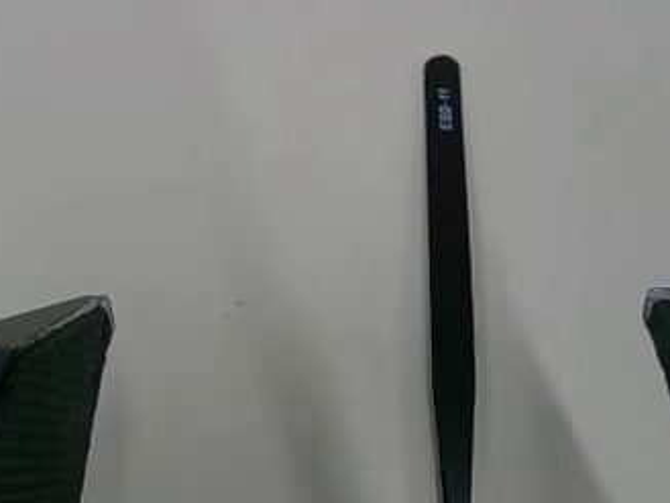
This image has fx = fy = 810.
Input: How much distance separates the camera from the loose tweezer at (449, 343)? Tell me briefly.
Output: The depth is 5.8 inches.
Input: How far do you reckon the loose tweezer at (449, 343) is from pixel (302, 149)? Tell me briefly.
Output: Approximately 2.1 inches.
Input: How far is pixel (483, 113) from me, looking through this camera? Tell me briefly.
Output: Depth: 6.9 inches.
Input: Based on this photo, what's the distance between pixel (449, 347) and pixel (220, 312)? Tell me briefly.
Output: Just about 1.7 inches.
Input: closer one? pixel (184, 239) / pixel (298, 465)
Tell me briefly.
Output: Should be pixel (298, 465).
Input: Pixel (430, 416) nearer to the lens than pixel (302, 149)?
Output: yes
